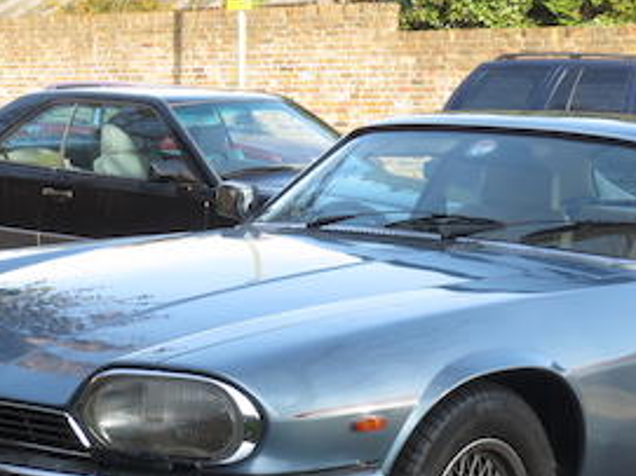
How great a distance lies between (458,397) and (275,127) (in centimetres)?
686

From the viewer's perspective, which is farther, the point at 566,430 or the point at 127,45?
the point at 127,45

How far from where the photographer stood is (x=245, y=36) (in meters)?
24.3

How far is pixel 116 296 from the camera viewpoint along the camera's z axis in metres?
4.61

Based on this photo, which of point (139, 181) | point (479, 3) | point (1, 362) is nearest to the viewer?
point (1, 362)

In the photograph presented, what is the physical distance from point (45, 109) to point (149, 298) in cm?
706

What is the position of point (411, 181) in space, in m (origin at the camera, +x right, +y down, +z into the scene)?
(0.31, -0.18, 5.68)

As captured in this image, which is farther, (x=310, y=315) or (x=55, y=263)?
(x=55, y=263)

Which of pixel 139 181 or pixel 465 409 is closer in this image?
pixel 465 409

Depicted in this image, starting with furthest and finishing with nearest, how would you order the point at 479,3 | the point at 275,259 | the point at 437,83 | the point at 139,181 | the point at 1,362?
the point at 479,3 → the point at 437,83 → the point at 139,181 → the point at 275,259 → the point at 1,362

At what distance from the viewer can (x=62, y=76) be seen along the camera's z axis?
89.3 ft

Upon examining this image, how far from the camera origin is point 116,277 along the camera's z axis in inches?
191

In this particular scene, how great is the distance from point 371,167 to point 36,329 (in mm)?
1788

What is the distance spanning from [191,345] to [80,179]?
6978 mm

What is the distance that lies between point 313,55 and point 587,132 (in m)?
18.3

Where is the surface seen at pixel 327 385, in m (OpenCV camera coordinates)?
(0.02, 0.34, 4.04)

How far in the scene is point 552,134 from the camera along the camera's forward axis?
5.59 meters

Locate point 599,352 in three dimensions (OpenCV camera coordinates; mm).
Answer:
(773, 315, 4755)

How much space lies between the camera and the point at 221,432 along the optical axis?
3.92 metres

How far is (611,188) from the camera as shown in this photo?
5425mm

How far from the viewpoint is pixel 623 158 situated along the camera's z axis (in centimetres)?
550

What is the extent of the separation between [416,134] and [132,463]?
219cm

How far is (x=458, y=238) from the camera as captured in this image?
5.32 meters
